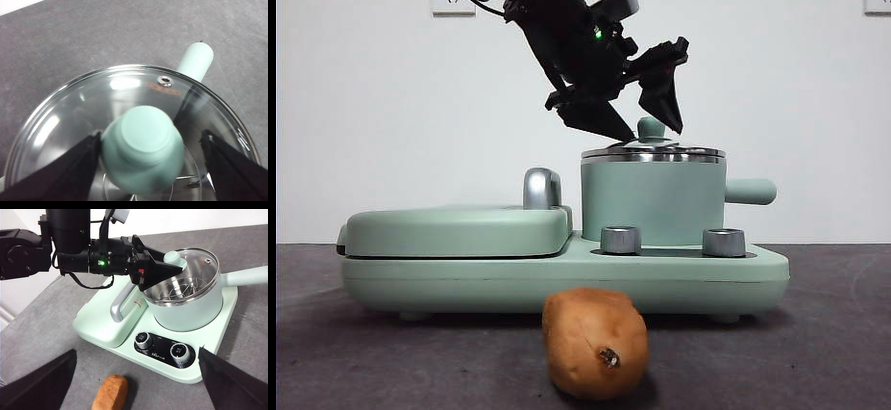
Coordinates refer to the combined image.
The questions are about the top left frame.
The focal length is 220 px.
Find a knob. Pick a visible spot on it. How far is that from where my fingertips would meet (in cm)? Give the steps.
Where the fingertips would meet: pixel (153, 137), depth: about 12.3 cm
Knob: pixel (142, 148), depth: about 10.6 cm
Forward = object depth - fingertip depth = 10.6 - 12.3 = -1.7 cm
Right of the fingertips: about -0.5 cm
Down from the fingertips: about 0.1 cm
Straight-line distance = sqrt(forward^2 + right^2 + down^2) = sqrt((-1.7)^2 + (-0.5)^2 + 0.1^2) = 1.8 cm
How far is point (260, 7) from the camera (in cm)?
53.5
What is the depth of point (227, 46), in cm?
43.9
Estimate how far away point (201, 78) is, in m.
0.238
